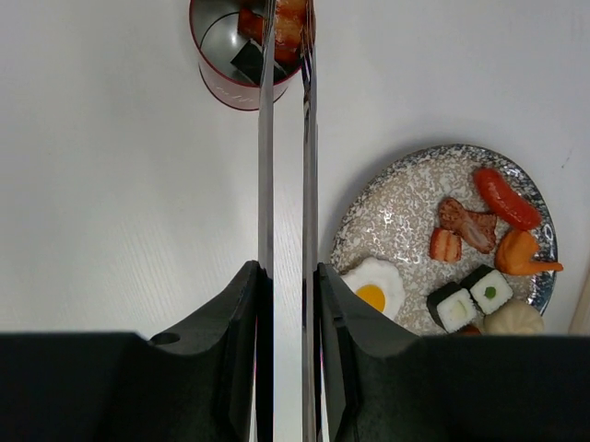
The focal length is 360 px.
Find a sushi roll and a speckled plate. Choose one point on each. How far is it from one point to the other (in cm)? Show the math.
Sushi roll: at (449, 304), depth ~ 37.1 cm
Speckled plate: at (390, 221), depth ~ 37.0 cm
Difference across the image ~ 10.6 cm
Depth difference = 37.1 - 37.0 = 0.1 cm
Distance = sqrt(difference across the image**2 + depth difference**2) = sqrt(10.6**2 + 0.1**2) = 10.6 cm
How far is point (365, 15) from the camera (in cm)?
34.3
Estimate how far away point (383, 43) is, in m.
0.350
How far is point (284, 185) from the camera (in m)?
0.351
